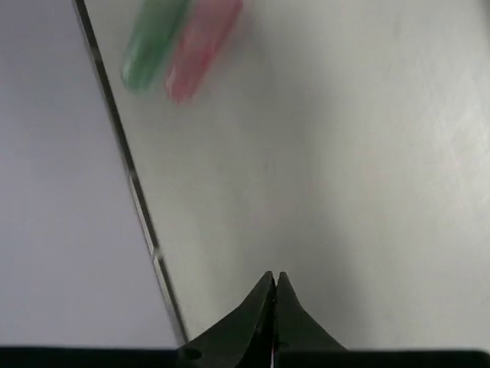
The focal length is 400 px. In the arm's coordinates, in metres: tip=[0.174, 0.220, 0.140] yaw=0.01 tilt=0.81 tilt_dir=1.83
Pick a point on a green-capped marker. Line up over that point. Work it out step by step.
Green-capped marker: at (165, 4)
Going straight down, the gripper lands at: (331, 240)
Error right in the image ~ -0.113 m
Error up in the image ~ 0.159 m
Image right, in the arm's axes = (cos(yaw), sin(yaw)) = (cos(0.01), sin(0.01)) = (1.000, 0.010)
Image up, in the arm's axes = (-sin(yaw), cos(yaw)) = (-0.010, 1.000)
Move = error right * image right + error up * image up = -0.113 * (1.000, 0.010) + 0.159 * (-0.010, 1.000) = (-0.115, 0.158) m
New position = tip + move = (0.174, 0.220) + (-0.115, 0.158) = (0.059, 0.378) m
Distance to move = sqrt((-0.115)**2 + 0.158**2) = 0.195 m
Lined up already (within 0.02 m)? 0.195 >= 0.02, so no
